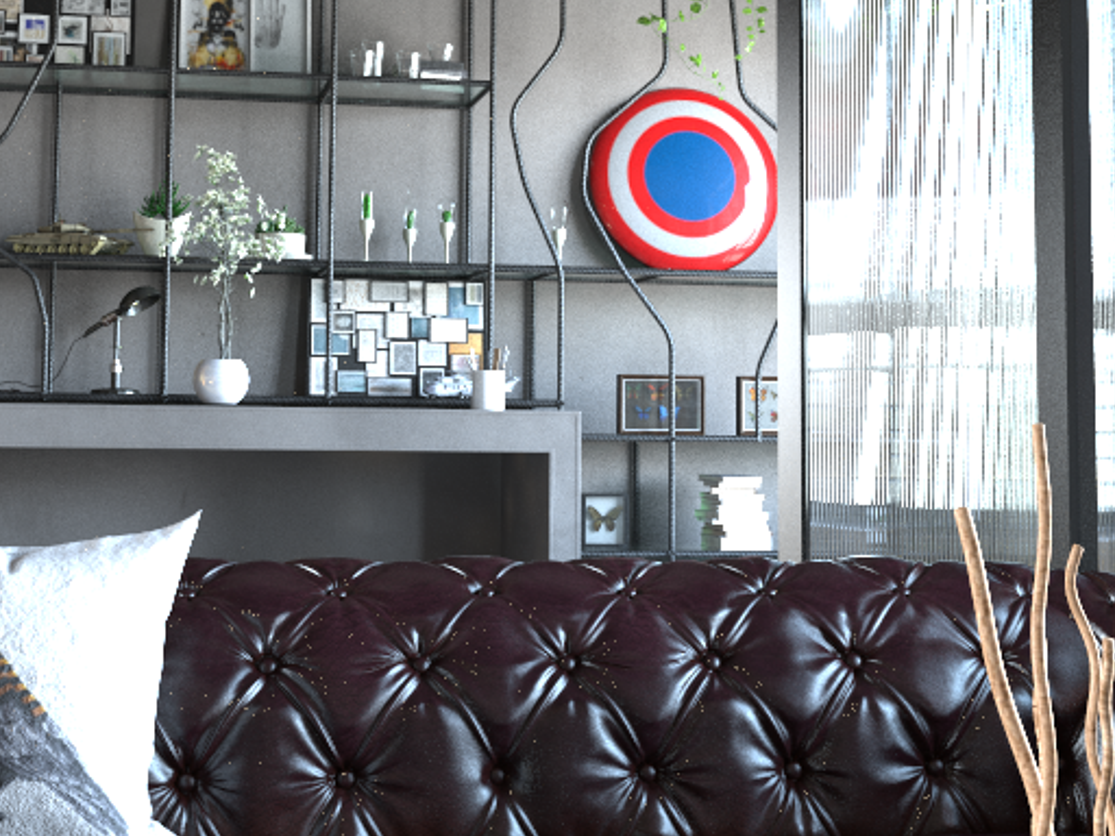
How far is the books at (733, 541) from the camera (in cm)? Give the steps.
Opposite edges: (701, 539), (773, 541)
Real size ≈ 25.9 cm
Size in the image = sqrt((773 - 701)^2 + (541 - 539)^2) = 72 px
Focal length ≈ 1930 px
Depth = focal length * real size / size in the image = 1930 * 25.9 / 72 = 694.3 cm
